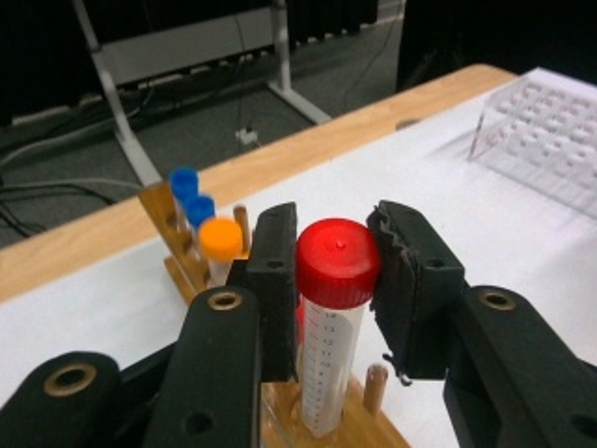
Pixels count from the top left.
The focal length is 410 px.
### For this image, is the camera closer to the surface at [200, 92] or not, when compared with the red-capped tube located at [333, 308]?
No.

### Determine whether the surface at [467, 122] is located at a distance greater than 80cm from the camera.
No.

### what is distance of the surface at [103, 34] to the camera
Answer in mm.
1534

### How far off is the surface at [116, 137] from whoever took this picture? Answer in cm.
171.6

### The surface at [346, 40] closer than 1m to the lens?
No.

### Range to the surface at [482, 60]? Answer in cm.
144.2

